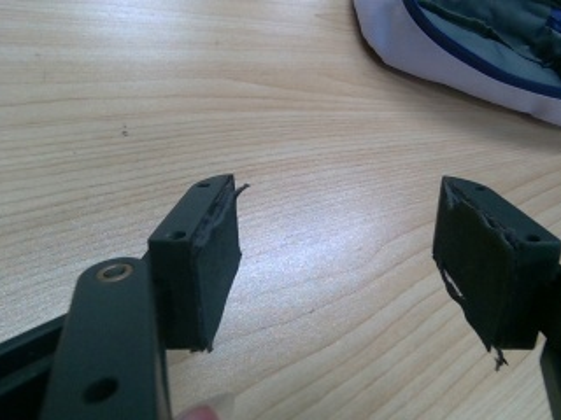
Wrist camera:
Operator: Which is further into the scene, pixel (523,35) or pixel (188,83)?
Robot: Pixel (523,35) is the farther one.
Operator: How far from pixel (451,233) is pixel (523,35) (m)?
Robot: About 0.329 m apart.
Operator: Guess how far pixel (451,233) is from the lens. (Unit: m)
Robot: About 0.096 m from the camera.
Operator: which one closer to camera, pixel (256,237) or pixel (418,212)?
Robot: The closer one is pixel (256,237).
Operator: I want to know how far pixel (149,16) is from pixel (281,93). (Unit: m)
Robot: Around 0.077 m.
Operator: If you measured straight from pixel (256,237) to pixel (418,212) with a ruler, what would you get (m)?
Robot: Estimated: 0.089 m.
